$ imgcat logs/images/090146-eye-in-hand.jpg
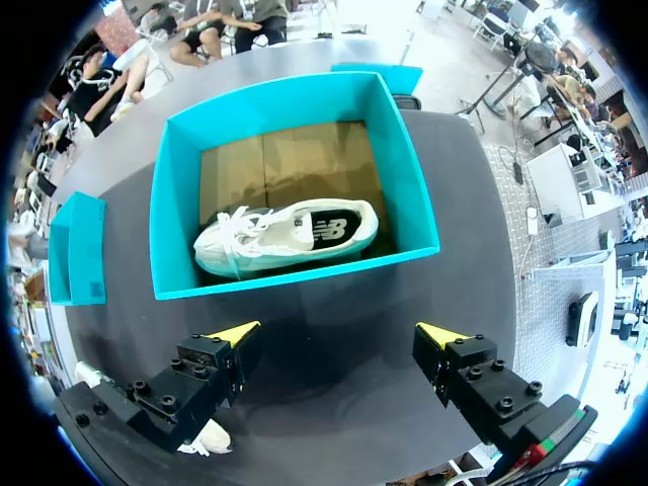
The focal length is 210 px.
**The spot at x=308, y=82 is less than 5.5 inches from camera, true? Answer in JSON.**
{"estimate": false}

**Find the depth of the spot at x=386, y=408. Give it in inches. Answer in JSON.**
{"estimate_in": 13.3}

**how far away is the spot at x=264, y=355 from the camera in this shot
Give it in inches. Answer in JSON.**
{"estimate_in": 13.2}

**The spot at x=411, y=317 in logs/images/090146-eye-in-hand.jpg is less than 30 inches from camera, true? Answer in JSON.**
{"estimate": true}

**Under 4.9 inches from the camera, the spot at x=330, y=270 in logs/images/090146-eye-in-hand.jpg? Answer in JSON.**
{"estimate": false}

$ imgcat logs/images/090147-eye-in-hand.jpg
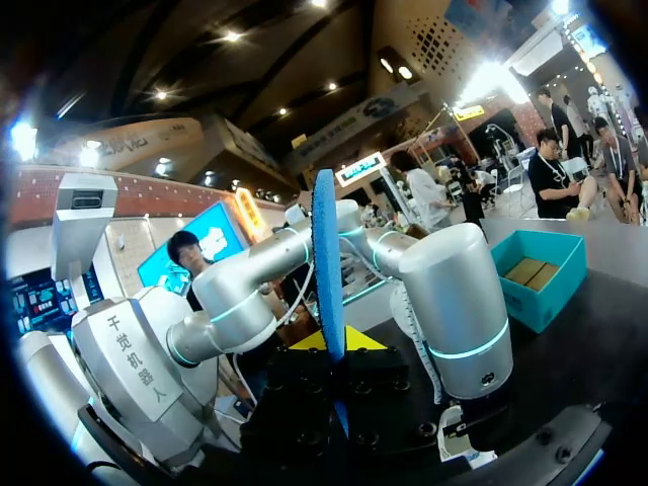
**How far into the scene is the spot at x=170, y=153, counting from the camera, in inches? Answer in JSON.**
{"estimate_in": 104.8}

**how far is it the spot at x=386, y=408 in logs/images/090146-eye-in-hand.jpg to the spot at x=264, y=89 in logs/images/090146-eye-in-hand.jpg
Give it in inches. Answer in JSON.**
{"estimate_in": 24.5}

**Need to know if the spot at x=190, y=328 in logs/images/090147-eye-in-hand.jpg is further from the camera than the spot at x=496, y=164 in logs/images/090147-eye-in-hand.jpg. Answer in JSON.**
{"estimate": false}

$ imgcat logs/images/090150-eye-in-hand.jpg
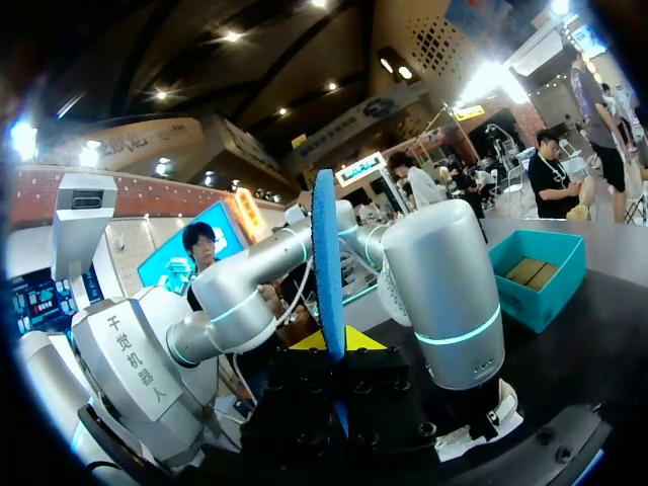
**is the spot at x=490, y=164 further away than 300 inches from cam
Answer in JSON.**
{"estimate": false}

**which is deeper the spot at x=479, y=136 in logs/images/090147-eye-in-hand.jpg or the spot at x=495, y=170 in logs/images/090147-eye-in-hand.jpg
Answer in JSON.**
{"estimate": "spot at x=479, y=136 in logs/images/090147-eye-in-hand.jpg"}

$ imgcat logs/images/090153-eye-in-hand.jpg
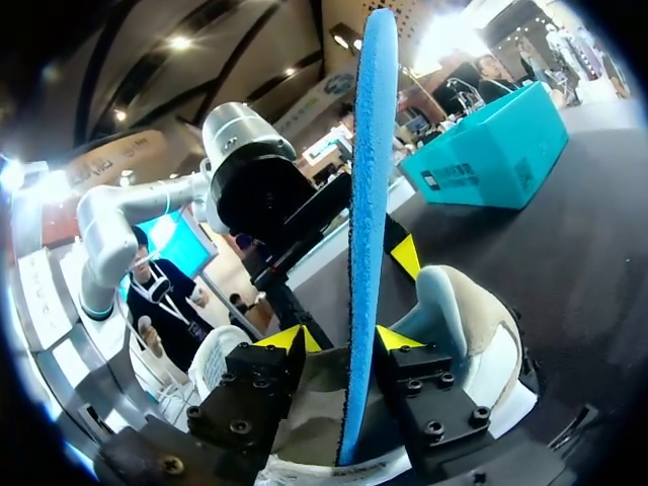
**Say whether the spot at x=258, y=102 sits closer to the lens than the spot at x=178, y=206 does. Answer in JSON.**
{"estimate": false}

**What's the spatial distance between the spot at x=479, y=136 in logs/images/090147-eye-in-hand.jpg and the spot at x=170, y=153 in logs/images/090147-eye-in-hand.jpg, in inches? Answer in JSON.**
{"estimate_in": 296.9}

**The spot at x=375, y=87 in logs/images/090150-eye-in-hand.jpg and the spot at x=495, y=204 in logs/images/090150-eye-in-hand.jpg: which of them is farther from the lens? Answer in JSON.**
{"estimate": "spot at x=375, y=87 in logs/images/090150-eye-in-hand.jpg"}

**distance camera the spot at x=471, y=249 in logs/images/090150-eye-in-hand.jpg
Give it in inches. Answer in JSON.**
{"estimate_in": 5.8}

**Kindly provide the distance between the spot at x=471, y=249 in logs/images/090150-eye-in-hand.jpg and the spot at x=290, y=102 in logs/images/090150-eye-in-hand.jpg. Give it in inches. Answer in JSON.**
{"estimate_in": 236.9}

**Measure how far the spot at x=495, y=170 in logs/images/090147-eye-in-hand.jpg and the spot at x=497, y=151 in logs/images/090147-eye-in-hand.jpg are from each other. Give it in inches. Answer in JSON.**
{"estimate_in": 66.2}

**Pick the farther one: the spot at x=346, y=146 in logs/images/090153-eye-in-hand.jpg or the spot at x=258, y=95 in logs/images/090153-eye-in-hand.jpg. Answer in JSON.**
{"estimate": "spot at x=258, y=95 in logs/images/090153-eye-in-hand.jpg"}

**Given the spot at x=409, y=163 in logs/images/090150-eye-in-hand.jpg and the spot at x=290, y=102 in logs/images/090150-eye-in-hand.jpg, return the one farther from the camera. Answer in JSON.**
{"estimate": "spot at x=290, y=102 in logs/images/090150-eye-in-hand.jpg"}

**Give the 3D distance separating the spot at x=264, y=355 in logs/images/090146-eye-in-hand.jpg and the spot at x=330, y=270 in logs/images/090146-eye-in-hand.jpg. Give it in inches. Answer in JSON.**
{"estimate_in": 9.5}

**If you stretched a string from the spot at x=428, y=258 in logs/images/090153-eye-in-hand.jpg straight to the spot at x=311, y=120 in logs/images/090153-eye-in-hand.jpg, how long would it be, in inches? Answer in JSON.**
{"estimate_in": 271.4}

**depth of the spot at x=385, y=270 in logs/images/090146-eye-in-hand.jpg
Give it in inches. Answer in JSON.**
{"estimate_in": 14.3}

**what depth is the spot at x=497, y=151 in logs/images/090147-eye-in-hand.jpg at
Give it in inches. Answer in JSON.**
{"estimate_in": 171.0}

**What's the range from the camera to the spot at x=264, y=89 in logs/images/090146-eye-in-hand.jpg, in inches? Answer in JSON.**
{"estimate_in": 10.0}

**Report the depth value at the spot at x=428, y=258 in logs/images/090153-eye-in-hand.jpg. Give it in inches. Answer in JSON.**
{"estimate_in": 13.5}

